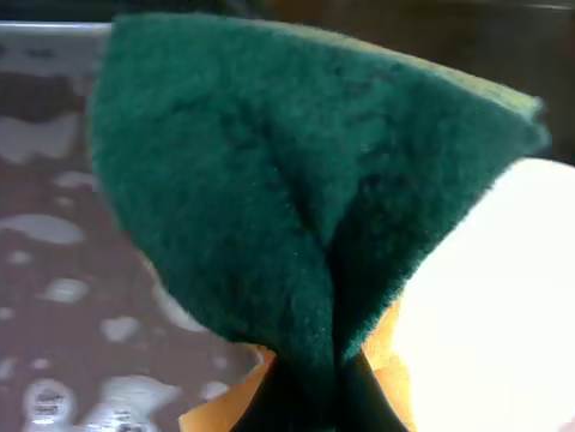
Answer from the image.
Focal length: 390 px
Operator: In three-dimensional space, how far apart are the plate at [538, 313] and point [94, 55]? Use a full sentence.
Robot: The actual distance between the plate at [538, 313] and point [94, 55] is close to 11.4 inches.
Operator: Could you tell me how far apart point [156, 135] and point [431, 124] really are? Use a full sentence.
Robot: The actual distance between point [156, 135] and point [431, 124] is close to 2.7 inches.
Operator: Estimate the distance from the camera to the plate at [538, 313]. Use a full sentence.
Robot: Looking through the camera, the plate at [538, 313] is about 8.8 inches away.
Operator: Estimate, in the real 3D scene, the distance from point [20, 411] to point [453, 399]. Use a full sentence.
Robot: The straight-line distance between point [20, 411] and point [453, 399] is 9.1 inches.
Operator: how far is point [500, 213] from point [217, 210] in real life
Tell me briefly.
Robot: Straight-line distance, point [217, 210] to point [500, 213]: 7.4 inches.
